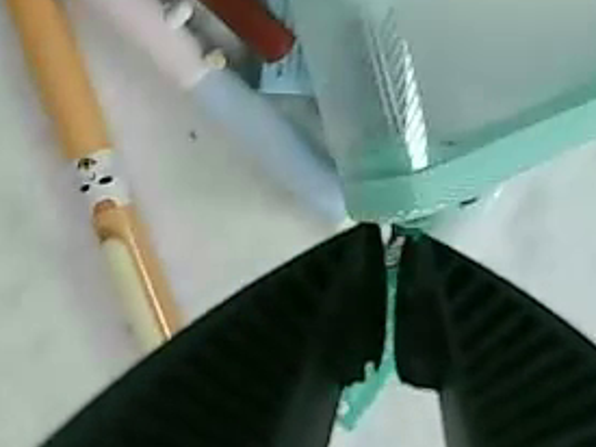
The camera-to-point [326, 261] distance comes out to 12.8 cm.
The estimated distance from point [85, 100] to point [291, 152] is 4.7 cm.
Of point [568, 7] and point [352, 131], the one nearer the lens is point [352, 131].
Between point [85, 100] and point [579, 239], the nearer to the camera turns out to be point [85, 100].
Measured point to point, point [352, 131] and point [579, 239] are 8.4 cm apart.
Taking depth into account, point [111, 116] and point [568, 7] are 12.0 cm apart.
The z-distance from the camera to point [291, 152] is 22.9 cm.
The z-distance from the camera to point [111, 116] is 22.8 cm.
